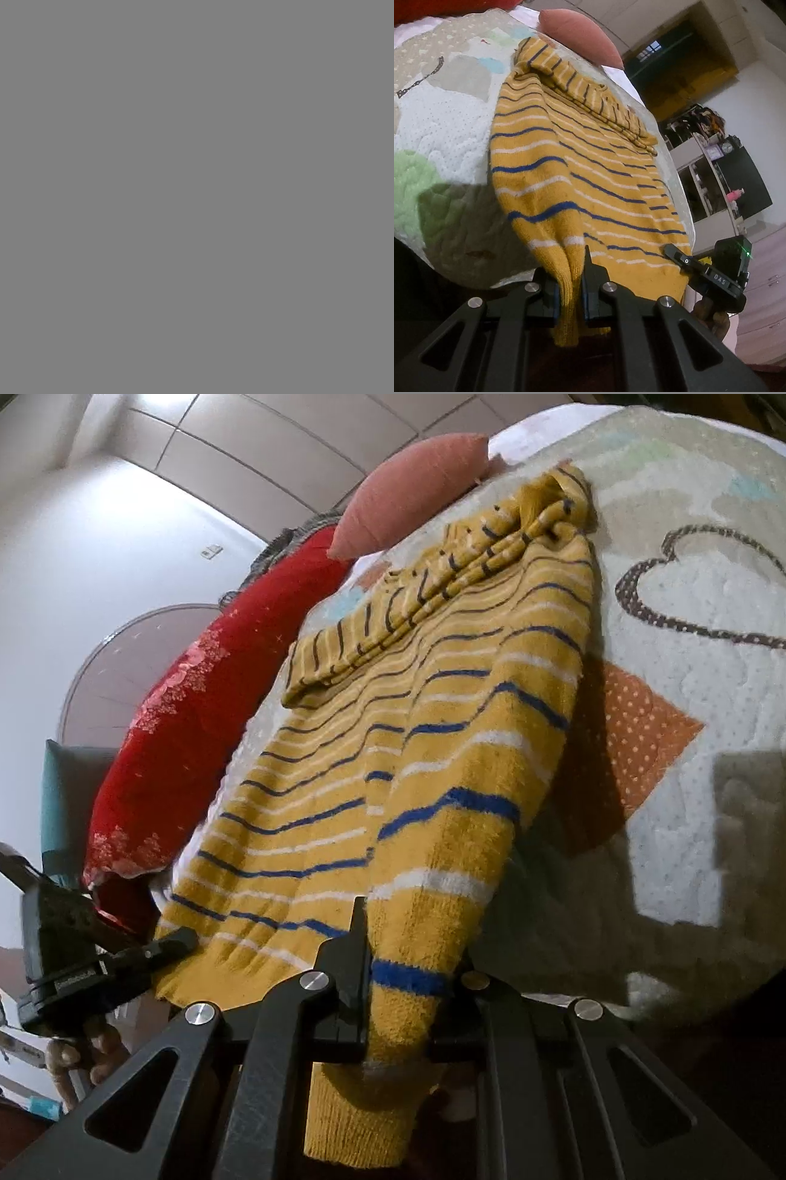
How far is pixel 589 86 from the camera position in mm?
342

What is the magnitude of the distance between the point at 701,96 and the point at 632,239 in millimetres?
2984

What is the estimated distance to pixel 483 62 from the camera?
202mm

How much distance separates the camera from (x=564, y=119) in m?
0.261

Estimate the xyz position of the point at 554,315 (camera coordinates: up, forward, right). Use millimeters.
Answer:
(-51, 66, -14)

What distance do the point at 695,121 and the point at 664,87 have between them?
1.107m

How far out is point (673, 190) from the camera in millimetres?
527

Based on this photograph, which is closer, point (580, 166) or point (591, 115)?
point (580, 166)

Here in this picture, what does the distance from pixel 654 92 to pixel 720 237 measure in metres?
2.637

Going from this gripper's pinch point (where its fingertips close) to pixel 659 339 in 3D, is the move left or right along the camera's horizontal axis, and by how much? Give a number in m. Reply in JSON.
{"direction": "right", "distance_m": 0.044}

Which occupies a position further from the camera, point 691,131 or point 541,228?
point 691,131

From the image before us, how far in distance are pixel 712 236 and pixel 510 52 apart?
5.894ft

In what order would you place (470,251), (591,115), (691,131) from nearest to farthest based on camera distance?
(470,251) < (591,115) < (691,131)

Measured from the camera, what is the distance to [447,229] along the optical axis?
0.121 m

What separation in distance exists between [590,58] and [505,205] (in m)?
0.777

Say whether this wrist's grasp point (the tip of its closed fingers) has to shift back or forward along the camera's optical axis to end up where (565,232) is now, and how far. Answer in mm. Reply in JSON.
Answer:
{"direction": "back", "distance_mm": 28}

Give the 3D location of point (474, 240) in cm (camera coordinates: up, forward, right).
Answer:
(-3.9, 13.7, -10.0)

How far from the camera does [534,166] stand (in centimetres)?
12.4

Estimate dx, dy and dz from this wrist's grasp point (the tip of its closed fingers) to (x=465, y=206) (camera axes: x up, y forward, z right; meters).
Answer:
(0.030, 0.003, -0.091)

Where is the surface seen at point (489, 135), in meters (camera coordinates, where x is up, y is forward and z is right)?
(0.060, 0.155, -0.097)

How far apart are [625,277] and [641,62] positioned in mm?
3618

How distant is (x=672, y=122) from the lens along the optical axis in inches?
91.39

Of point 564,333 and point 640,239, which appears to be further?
point 640,239

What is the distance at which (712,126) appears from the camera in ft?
6.008

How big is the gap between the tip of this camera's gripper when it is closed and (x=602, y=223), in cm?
8.0

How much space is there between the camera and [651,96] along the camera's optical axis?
112.23 inches

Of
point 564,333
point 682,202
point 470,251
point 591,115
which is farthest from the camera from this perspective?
point 682,202
